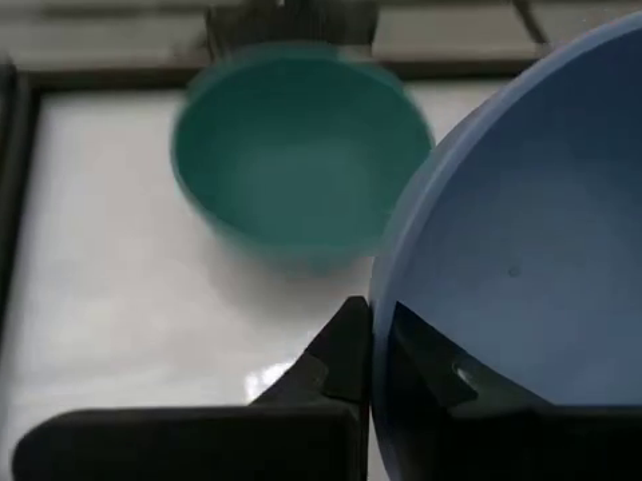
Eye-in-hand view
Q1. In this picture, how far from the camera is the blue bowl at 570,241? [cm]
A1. 13.3 cm or so.

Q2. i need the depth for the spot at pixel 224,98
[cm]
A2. Approximately 28.4 cm.

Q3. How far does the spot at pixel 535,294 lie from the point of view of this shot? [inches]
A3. About 5.3 in.

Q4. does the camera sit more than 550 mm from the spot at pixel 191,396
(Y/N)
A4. N

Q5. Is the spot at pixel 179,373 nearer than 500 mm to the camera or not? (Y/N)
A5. Y

